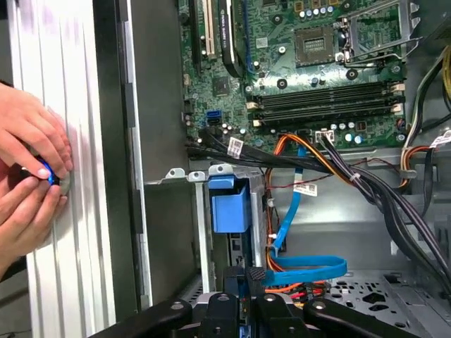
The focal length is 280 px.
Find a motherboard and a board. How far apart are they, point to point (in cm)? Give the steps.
Motherboard: pixel (311, 68), depth ≈ 31.5 cm
Board: pixel (212, 91), depth ≈ 34.2 cm
Difference in the image plane ≈ 11.4 cm
Depth difference = 34.2 − 31.5 = 2.7 cm
Distance = √(difference in the image plane² + depth difference²) = √(11.4² + 2.7²) = 11.7 cm
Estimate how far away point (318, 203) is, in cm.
33.2
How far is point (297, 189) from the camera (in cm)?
27.4
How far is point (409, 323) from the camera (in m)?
0.226
